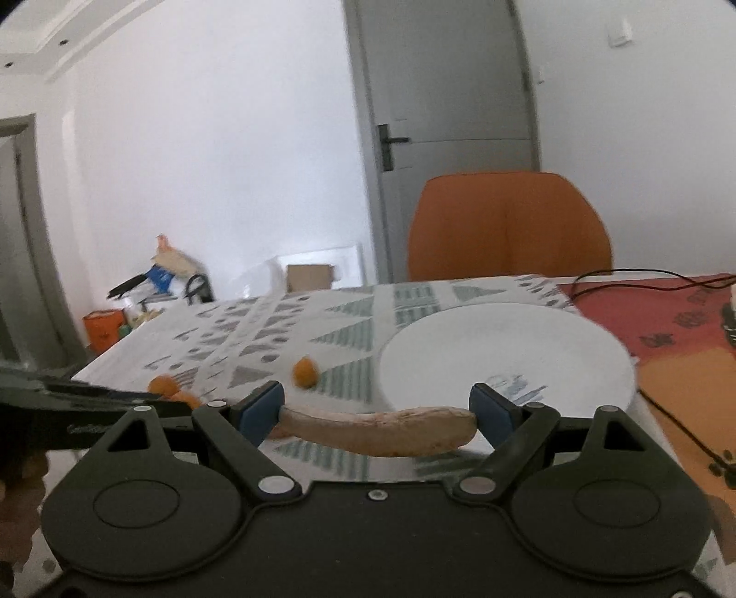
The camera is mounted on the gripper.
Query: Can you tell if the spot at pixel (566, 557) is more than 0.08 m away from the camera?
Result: nope
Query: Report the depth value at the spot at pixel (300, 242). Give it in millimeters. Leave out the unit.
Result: 1764
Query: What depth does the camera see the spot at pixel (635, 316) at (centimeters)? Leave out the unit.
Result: 35.3
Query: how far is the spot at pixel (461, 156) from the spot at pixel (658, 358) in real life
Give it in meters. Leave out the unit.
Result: 1.488
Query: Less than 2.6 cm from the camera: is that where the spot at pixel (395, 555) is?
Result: nope
